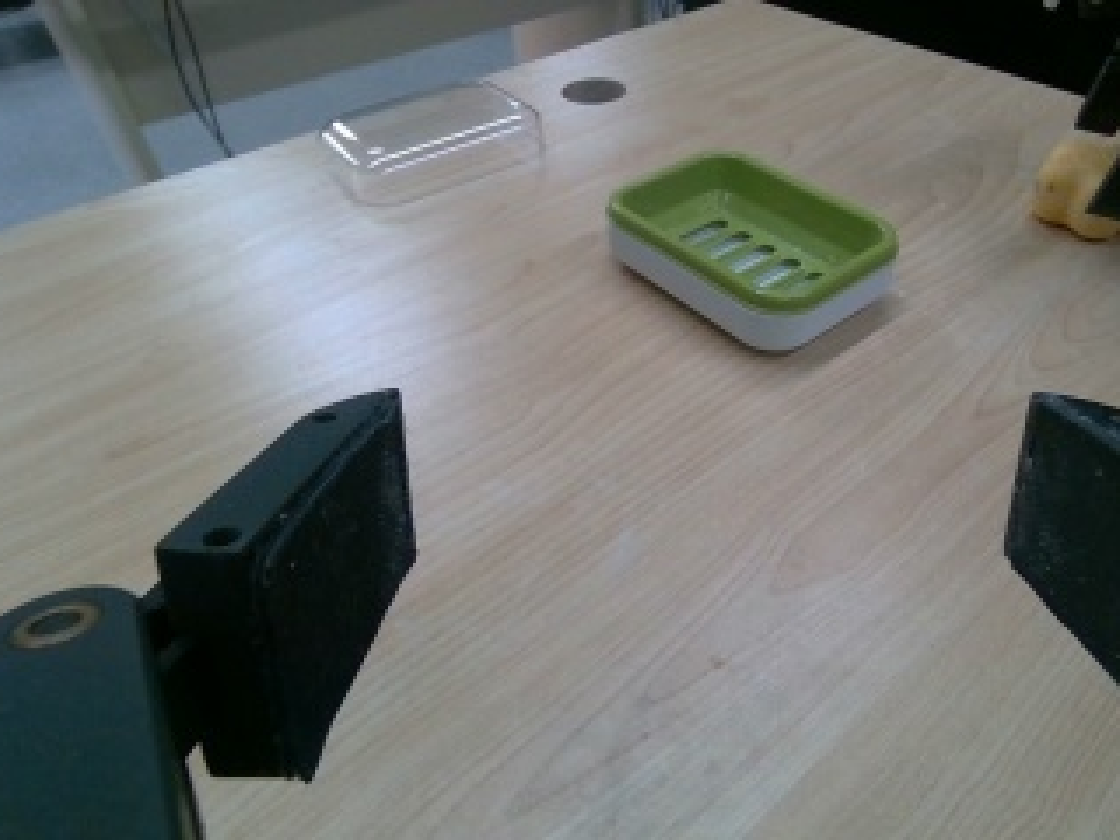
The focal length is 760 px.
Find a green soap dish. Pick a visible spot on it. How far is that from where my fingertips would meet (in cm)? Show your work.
Where the fingertips would meet: at (701, 433), depth: about 11.2 cm
Green soap dish: at (750, 243), depth: about 40.1 cm
Ahead = object depth - fingertip depth = 40.1 - 11.2 = 28.9 cm
Right of the fingertips: about 5.2 cm
Down from the fingertips: about -9.6 cm
Total distance = sqrt(ahead^2 + right^2 + down^2) = sqrt(28.9^2 + 5.2^2 + (-9.6)^2) = 30.9 cm
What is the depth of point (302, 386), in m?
0.349
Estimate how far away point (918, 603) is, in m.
0.256
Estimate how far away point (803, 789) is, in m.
0.215
